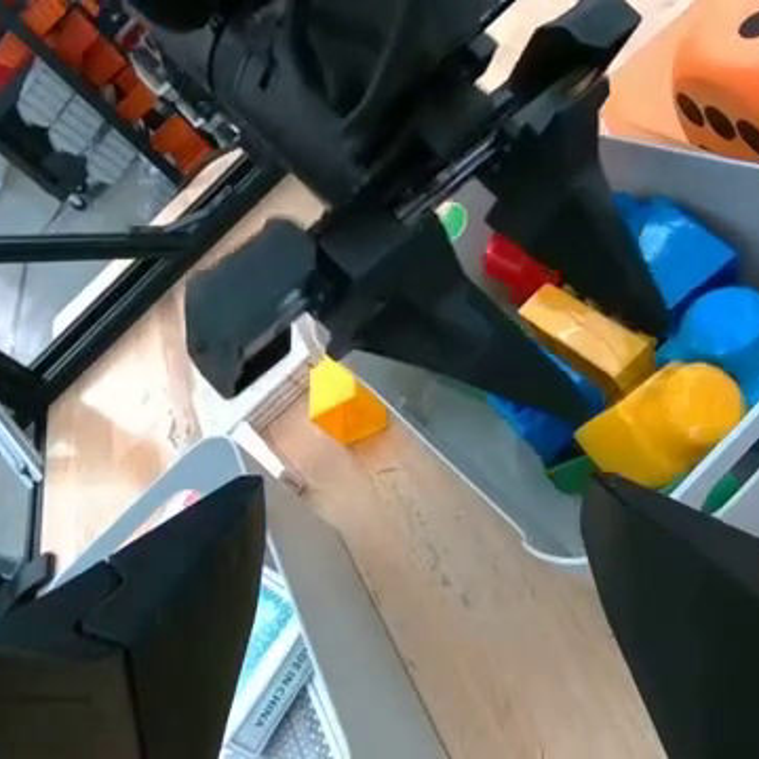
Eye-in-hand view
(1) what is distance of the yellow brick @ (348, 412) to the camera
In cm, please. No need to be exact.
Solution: The camera is 36 centimeters from the yellow brick @ (348, 412).
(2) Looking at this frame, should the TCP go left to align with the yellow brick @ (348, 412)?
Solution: yes
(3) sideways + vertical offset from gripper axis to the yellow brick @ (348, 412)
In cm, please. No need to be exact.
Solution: The in-plane displacement from the gripper axis to the yellow brick @ (348, 412) amounts to 1 centimeter to the left and 8 centimeters down.
